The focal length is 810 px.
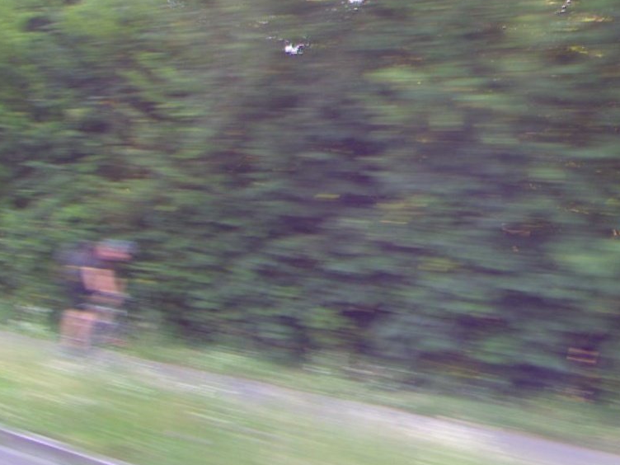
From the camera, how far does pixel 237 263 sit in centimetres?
1331

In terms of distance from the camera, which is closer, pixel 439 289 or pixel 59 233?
pixel 439 289

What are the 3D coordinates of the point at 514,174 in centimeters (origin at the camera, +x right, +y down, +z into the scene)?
(325, -89, 1274)

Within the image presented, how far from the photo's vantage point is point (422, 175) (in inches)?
436

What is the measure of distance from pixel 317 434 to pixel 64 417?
2.43 meters

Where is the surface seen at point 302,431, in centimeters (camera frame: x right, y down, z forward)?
(-5, 152, 638)

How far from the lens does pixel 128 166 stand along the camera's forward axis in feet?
54.0

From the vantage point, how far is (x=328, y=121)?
519 inches

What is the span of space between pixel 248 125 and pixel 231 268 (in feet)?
8.53

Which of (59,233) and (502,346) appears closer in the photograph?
(502,346)

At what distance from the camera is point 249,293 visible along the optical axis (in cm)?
1245

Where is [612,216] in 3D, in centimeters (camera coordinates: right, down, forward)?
(405, -22, 1056)

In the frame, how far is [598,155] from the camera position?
1021 cm

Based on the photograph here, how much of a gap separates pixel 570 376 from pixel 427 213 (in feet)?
9.73

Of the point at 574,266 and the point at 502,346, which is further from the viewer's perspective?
the point at 502,346

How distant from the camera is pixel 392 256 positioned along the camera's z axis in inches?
455

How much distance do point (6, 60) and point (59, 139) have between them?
237cm

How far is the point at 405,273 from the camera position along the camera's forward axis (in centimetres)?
1133

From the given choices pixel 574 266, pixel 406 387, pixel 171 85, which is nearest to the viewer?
pixel 574 266

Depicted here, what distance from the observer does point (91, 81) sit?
1857 cm

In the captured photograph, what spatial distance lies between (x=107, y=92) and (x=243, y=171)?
3.68m

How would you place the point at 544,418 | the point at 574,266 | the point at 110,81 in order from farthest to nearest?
the point at 110,81, the point at 544,418, the point at 574,266

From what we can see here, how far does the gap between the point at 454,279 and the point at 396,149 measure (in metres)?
2.46
